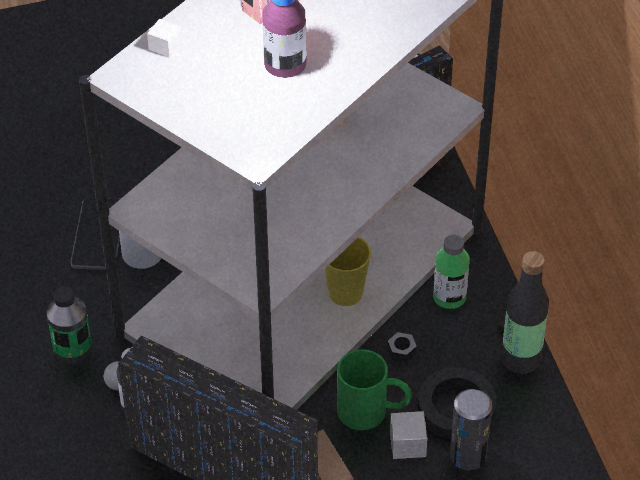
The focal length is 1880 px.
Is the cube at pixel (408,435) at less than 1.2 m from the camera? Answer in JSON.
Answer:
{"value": false}
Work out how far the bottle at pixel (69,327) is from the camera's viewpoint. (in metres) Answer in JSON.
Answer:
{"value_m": 2.76}
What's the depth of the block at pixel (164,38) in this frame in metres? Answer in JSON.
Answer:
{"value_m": 2.45}
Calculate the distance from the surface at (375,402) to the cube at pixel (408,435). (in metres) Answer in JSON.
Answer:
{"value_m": 0.07}
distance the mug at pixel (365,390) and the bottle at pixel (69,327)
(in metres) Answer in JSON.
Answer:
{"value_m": 0.45}
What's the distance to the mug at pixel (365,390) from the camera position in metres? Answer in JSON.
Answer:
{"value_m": 2.67}
